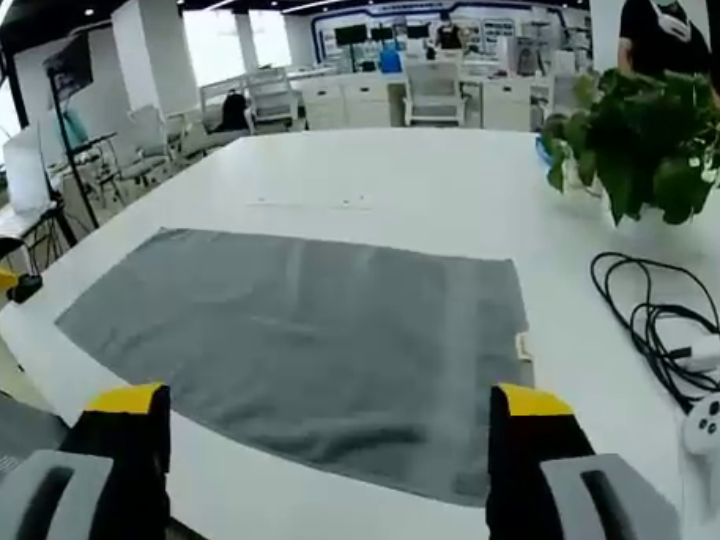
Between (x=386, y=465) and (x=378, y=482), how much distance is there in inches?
0.70

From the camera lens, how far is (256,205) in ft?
2.28

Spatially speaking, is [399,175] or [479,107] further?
[479,107]

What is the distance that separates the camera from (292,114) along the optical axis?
2805mm

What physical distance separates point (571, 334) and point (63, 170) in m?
3.02

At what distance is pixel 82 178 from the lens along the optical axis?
5.548 feet

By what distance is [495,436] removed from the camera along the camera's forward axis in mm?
93

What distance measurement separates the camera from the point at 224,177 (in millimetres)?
882

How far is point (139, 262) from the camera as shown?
54.9 cm

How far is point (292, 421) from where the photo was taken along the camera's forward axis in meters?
0.29

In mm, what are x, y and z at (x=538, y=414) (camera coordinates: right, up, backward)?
(60, -49, -92)

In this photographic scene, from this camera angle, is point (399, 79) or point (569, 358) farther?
point (399, 79)

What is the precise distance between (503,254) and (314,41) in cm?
749.7

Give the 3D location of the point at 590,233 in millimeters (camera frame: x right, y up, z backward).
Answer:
(411, 52, -485)

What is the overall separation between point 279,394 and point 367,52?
6502 millimetres

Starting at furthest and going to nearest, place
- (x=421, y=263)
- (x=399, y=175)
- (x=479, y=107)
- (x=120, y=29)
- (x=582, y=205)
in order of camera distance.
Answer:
(x=120, y=29)
(x=479, y=107)
(x=399, y=175)
(x=582, y=205)
(x=421, y=263)

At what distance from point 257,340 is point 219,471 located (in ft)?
0.55

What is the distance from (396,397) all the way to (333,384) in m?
0.07

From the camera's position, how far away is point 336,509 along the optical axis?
22.4 centimetres

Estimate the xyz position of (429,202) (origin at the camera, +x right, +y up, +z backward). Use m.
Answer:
(0.135, 0.128, -0.624)

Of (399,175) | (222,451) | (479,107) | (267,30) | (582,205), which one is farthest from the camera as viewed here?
(267,30)

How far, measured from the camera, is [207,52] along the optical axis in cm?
445.5
